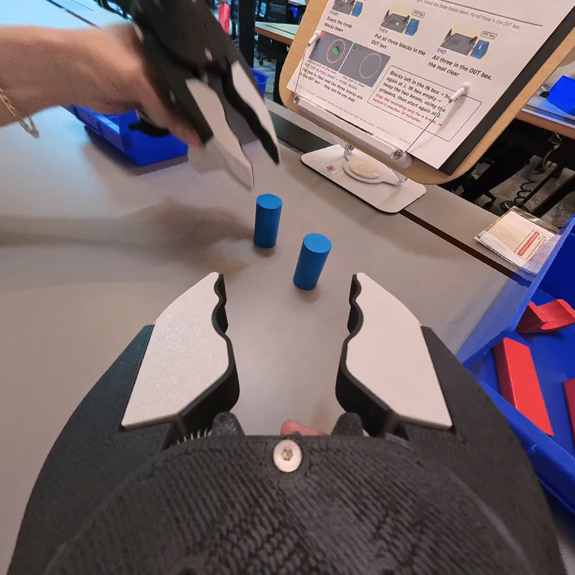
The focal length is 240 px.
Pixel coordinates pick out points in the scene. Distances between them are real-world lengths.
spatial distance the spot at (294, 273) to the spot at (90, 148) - 0.404 m
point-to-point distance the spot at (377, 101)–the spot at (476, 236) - 0.267 m
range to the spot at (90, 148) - 0.393 m
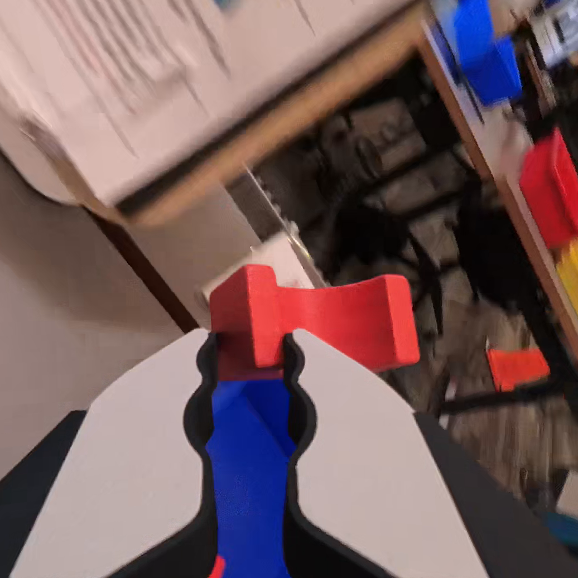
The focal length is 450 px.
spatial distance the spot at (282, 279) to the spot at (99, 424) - 0.469 m
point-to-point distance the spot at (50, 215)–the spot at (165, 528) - 0.351 m
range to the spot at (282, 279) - 0.552 m
